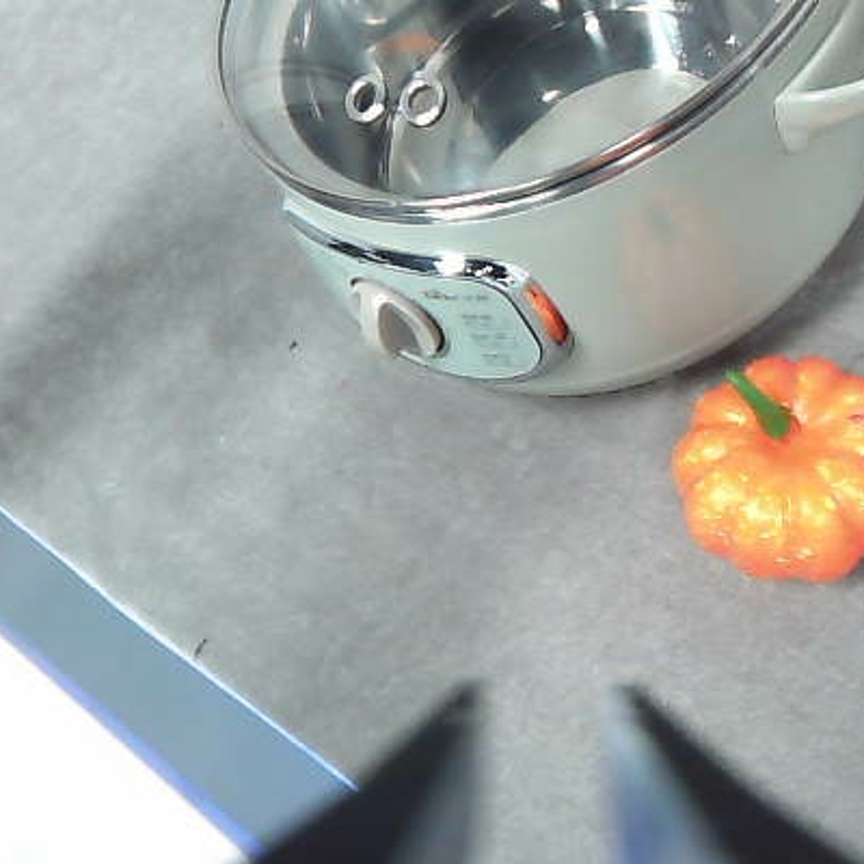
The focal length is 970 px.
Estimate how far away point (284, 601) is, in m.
0.438
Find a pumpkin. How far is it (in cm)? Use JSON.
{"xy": [791, 467], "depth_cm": 32.9}
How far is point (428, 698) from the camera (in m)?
0.398
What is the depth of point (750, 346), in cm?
41.2
